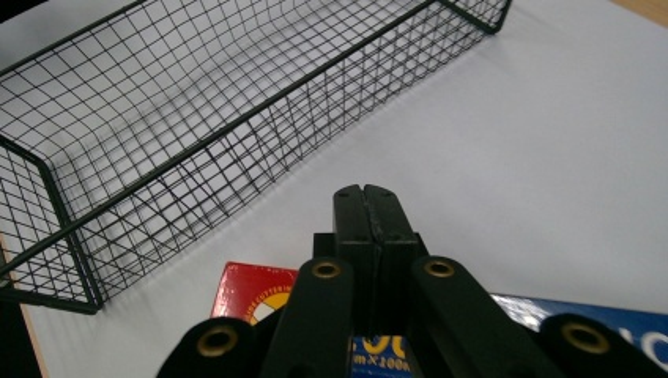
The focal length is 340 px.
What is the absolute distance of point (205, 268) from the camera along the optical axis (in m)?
0.22

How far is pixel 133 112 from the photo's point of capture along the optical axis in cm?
28.6

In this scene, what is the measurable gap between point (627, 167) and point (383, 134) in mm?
168

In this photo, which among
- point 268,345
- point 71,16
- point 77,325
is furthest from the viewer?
point 71,16

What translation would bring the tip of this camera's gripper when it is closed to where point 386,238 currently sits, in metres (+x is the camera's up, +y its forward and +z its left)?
(-0.005, -0.036, -0.003)

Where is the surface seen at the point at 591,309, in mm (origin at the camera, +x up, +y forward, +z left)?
(-66, 185, -141)

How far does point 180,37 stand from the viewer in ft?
1.06

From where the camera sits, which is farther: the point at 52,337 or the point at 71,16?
the point at 71,16

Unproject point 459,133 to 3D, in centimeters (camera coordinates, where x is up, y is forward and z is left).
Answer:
(4.1, 25.4, -9.4)

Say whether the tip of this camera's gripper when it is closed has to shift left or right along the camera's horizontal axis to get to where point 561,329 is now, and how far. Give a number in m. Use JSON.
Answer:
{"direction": "right", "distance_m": 0.029}

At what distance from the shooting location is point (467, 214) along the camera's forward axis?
0.23 meters

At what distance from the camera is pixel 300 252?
0.22 metres

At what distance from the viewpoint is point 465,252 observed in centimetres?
21.6

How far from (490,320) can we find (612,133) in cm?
26.5

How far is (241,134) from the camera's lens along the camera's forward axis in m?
0.27

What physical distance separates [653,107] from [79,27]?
508 mm

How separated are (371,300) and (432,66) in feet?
0.83

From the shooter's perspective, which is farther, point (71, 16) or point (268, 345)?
point (71, 16)

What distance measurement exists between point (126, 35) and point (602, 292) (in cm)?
43.5

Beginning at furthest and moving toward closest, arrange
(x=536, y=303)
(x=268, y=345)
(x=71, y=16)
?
(x=71, y=16) > (x=536, y=303) > (x=268, y=345)

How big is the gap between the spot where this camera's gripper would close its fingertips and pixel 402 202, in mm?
127

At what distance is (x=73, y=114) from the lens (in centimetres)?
28.9

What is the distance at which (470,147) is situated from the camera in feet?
0.81

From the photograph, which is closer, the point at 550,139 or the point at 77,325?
the point at 77,325

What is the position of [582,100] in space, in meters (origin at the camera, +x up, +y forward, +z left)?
(0.068, 0.259, -0.190)

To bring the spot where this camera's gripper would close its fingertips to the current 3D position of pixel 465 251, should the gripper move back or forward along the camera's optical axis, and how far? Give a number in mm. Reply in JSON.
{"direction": "forward", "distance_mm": 104}

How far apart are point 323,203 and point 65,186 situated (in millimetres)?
198
